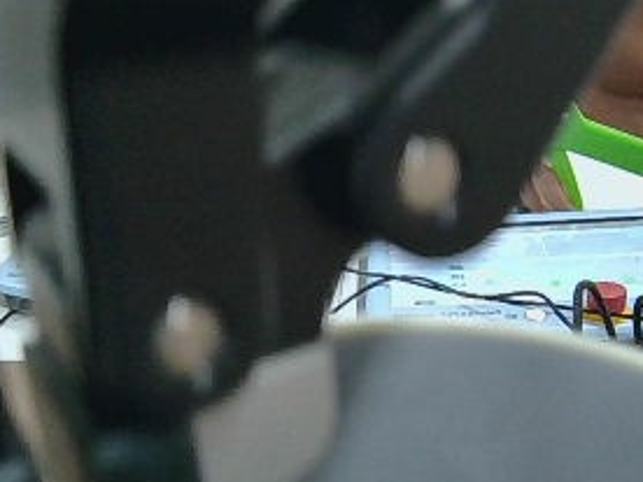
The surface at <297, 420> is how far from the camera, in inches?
3.8 in
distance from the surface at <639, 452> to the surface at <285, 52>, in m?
0.084 m
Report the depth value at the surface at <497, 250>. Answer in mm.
904 mm
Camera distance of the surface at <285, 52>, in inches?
4.0 in
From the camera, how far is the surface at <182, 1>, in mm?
75 mm
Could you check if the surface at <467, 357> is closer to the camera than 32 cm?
yes
